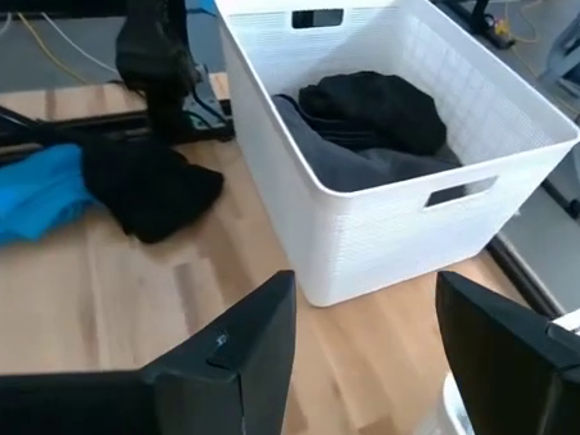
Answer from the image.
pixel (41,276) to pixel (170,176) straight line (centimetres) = 18.7
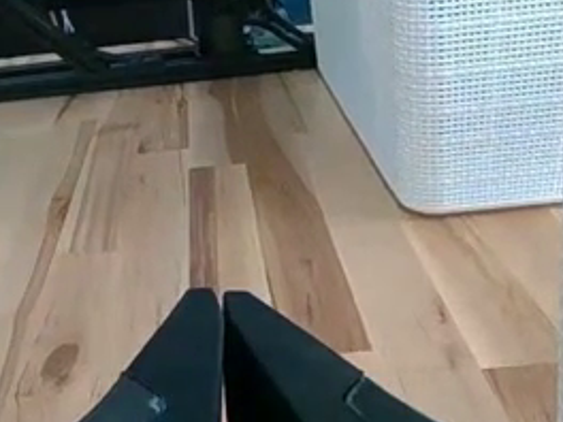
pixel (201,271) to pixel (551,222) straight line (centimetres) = 21.1
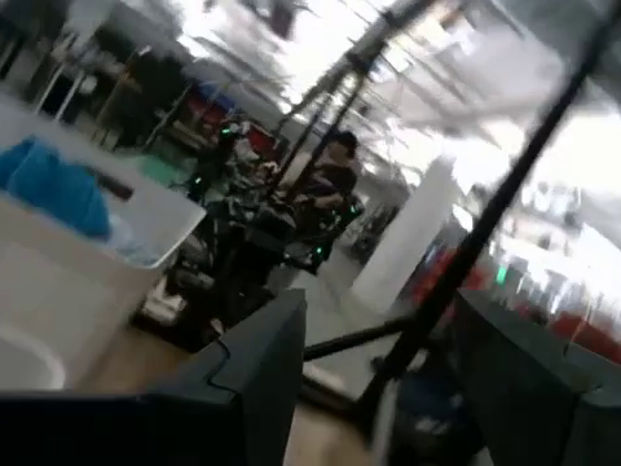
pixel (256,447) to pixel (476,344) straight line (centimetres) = 5.0
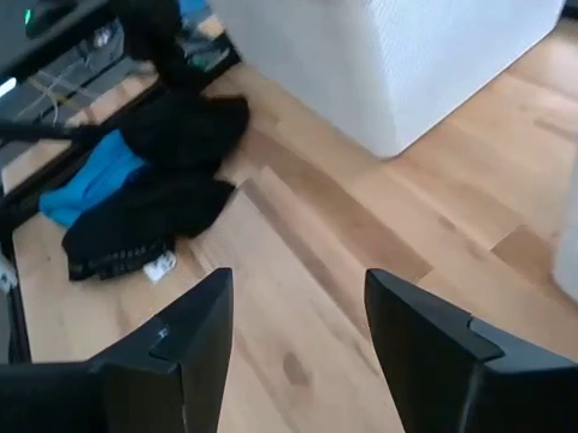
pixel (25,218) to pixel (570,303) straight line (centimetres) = 70.0
